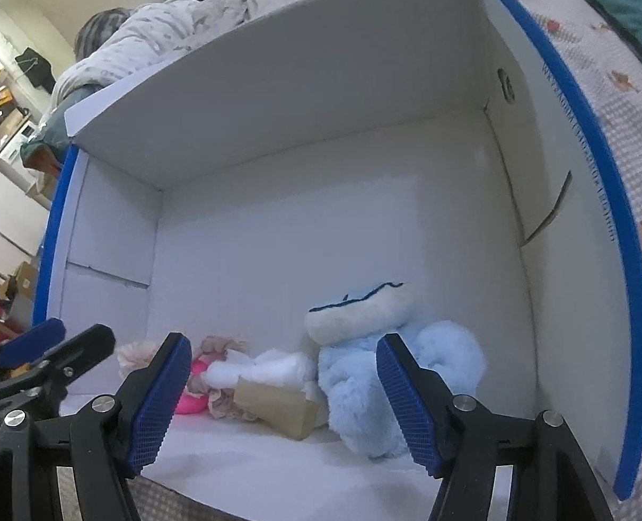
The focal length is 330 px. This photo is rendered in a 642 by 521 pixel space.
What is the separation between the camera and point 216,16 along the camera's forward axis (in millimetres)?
867

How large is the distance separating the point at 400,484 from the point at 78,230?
289 mm

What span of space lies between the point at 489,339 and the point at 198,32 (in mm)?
1196

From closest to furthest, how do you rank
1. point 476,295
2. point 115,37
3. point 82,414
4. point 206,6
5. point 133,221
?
point 82,414 → point 476,295 → point 133,221 → point 115,37 → point 206,6

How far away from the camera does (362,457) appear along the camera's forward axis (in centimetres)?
13.7

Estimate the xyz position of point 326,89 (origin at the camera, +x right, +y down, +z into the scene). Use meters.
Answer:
(0.006, -0.116, 0.201)

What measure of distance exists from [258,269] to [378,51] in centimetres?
17.8

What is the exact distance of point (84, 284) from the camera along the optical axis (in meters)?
0.222

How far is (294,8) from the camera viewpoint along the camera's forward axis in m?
0.138

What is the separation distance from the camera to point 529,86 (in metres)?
0.111

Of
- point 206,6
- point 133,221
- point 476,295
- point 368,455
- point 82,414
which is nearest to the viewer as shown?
point 82,414

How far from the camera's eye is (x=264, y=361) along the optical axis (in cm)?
19.3

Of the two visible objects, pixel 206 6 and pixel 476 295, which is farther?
pixel 206 6

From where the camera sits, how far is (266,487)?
0.107 meters

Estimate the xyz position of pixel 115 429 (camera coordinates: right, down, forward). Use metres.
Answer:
(-0.051, 0.044, 0.063)

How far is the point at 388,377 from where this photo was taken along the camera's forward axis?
0.347ft

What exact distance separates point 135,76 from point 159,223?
0.183 metres

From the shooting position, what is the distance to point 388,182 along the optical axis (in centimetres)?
22.4

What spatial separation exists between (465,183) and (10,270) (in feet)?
9.003

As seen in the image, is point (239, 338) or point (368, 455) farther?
point (239, 338)

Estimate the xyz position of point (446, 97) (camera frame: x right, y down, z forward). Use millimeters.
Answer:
(93, -115, 201)

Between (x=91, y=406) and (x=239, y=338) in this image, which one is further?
(x=239, y=338)

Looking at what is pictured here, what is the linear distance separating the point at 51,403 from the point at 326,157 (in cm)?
24.2
